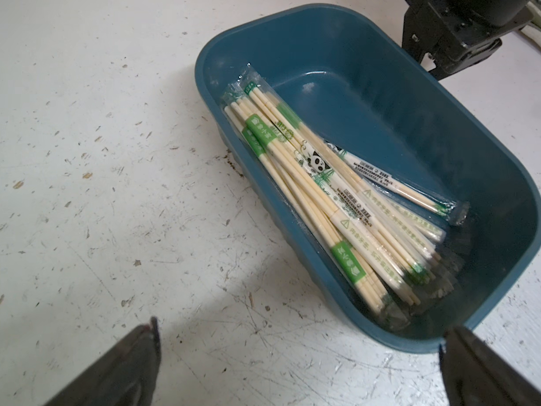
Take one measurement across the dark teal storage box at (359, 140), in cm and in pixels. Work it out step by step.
Actual size ≈ 26.9 cm
Edge pixels: (273, 15), (483, 317)
Size in the image = √((483 − 273)² + (317 − 15)²) = 368 px
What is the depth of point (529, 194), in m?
0.198
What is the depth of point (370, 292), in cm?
20.6
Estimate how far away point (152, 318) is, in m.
0.189
